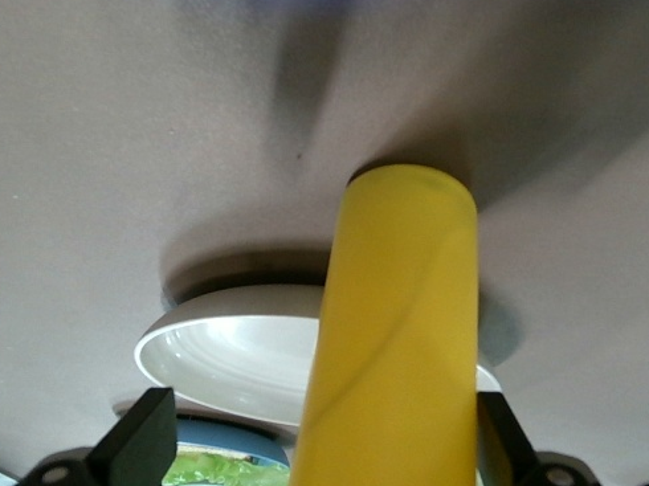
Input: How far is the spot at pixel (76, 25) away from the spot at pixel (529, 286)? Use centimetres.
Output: 19.1 centimeters.
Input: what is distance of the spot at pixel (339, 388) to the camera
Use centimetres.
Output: 12.9 centimeters.
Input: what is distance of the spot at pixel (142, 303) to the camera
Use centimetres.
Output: 28.7 centimeters.
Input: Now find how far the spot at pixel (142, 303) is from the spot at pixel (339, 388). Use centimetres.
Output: 18.7 centimeters.
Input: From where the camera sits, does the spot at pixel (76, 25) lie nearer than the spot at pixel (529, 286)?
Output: Yes.
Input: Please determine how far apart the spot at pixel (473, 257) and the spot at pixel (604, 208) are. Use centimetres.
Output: 5.3 centimeters.
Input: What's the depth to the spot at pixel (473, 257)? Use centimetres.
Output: 15.7 centimeters.
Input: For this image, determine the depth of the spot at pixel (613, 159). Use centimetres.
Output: 14.7 centimeters.
